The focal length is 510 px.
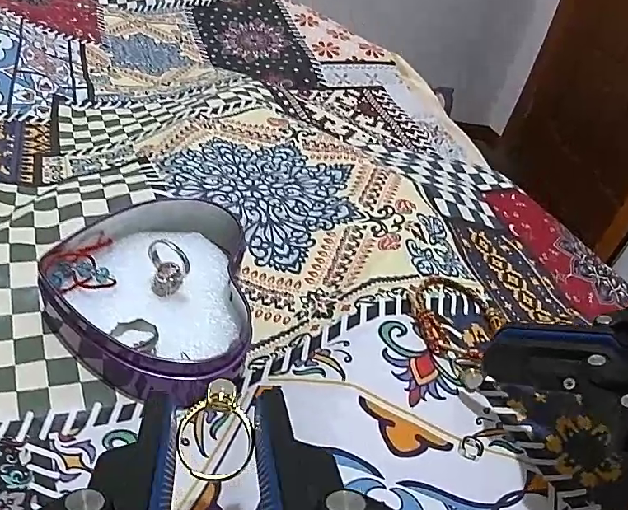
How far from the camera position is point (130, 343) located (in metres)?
0.196

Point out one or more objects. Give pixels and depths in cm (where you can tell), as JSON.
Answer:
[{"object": "gold ring", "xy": [215, 439]}, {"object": "purple heart-shaped tin", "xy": [153, 361], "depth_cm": 18.8}, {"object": "small silver ring", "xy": [469, 447]}]

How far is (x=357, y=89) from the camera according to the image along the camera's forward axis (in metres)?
0.670

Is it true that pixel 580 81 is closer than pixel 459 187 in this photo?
No

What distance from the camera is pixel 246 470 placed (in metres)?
0.183

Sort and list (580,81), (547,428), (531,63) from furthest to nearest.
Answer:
(531,63) > (580,81) > (547,428)

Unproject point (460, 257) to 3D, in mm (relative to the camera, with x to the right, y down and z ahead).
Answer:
(93, 1, 313)

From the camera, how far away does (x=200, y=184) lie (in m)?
0.306

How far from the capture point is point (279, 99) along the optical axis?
1.540 feet

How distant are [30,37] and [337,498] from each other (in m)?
0.568

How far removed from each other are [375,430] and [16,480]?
0.143 m

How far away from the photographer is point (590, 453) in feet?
0.636

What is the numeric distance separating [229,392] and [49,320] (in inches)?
3.73

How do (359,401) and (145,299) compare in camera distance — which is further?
(145,299)

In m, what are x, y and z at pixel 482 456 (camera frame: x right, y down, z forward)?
(0.072, 0.080, 0.188)

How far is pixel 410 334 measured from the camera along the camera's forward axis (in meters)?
0.228

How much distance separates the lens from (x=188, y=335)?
20.8cm

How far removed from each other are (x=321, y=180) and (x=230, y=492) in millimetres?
219
